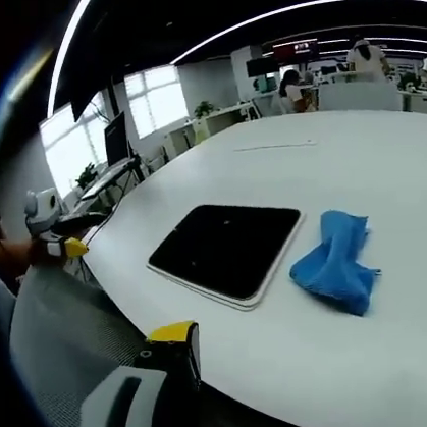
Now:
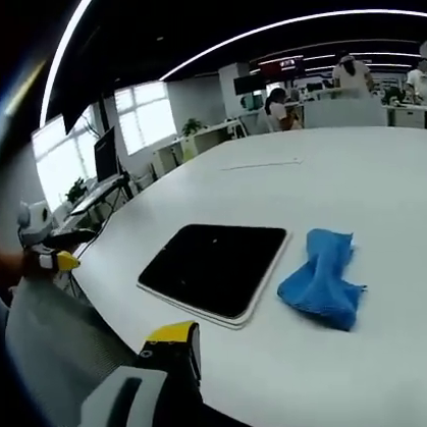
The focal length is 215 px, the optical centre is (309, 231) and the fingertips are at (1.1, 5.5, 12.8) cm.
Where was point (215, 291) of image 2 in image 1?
[226, 273]
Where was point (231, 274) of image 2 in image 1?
[243, 255]
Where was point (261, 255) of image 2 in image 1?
[274, 236]
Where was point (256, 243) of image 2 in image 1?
[269, 224]
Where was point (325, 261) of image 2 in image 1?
[339, 243]
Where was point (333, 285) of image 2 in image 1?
[347, 268]
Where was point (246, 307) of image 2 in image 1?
[257, 288]
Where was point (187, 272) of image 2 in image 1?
[198, 253]
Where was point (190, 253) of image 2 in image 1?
[201, 234]
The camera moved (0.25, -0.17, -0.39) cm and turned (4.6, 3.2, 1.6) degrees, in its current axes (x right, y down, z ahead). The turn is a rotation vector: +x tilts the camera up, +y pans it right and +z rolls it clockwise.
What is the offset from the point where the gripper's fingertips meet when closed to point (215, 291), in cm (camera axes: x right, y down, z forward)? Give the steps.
Same point in image 1: (226, 273)
Lens distortion: too large to triangulate
Depth ≈ 22.9 cm
Right of the camera ≈ -11.1 cm
Down from the camera ≈ 7.1 cm
From the fingertips = (right, down, depth) − fingertips = (-11.1, 7.1, 22.9) − (1.1, 5.5, 12.8) = (-12.2, 1.6, 10.1) cm
Would closing now pinch that exact spot? no
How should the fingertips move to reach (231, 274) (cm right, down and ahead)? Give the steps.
Same point in image 1: (243, 255)
Lens distortion: small
Corrected for the turn = (243, 255) rotated by (-4.6, -3.2, -1.6) degrees = (230, 275)
Disparity in x = 230 − 231 = -1 px, too small to triangulate
Depth ≈ 24.9 cm
Right of the camera ≈ -9.5 cm
Down from the camera ≈ 5.3 cm
From the fingertips = (right, down, depth) − fingertips = (-9.5, 5.3, 24.9) − (1.1, 5.5, 12.8) = (-10.6, -0.2, 12.1) cm
Would closing now pinch that exact spot? no
